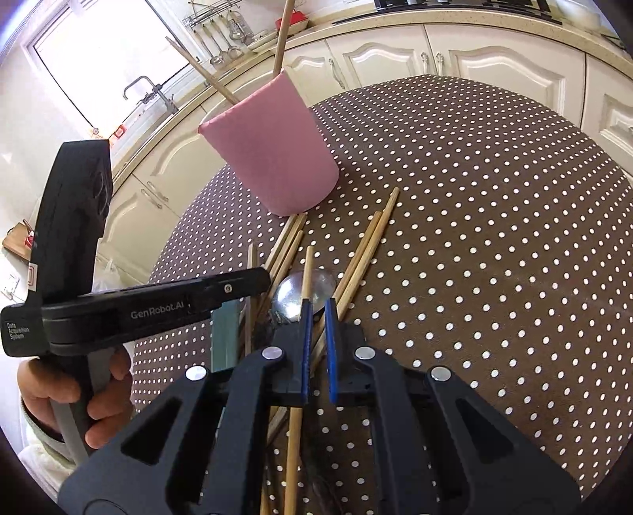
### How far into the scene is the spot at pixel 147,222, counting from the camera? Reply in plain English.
About 0.962 metres from the camera.

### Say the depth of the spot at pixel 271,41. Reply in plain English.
Roughly 1.125 metres.

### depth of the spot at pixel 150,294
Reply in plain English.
Somewhere near 0.092 metres.

